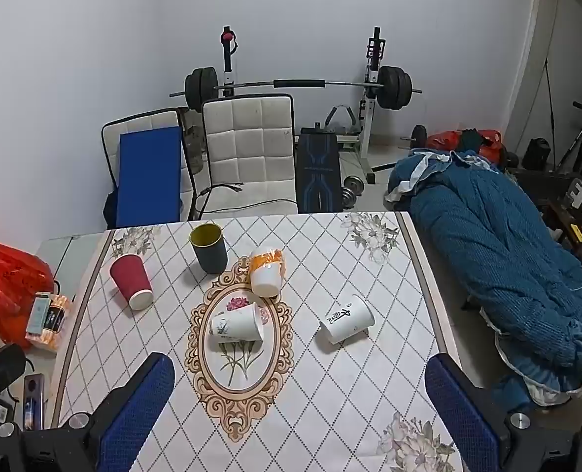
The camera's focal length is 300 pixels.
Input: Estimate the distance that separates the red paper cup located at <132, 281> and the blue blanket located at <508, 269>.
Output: I'd say 138cm.
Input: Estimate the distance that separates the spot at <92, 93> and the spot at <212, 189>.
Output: I'd say 77cm.
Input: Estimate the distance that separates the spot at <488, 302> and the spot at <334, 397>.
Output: I'd say 94cm.
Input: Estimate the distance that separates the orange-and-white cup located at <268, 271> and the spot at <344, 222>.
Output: I'd say 29cm.
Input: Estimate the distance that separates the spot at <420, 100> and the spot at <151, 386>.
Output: I'd say 273cm.
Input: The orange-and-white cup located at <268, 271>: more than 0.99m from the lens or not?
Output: No
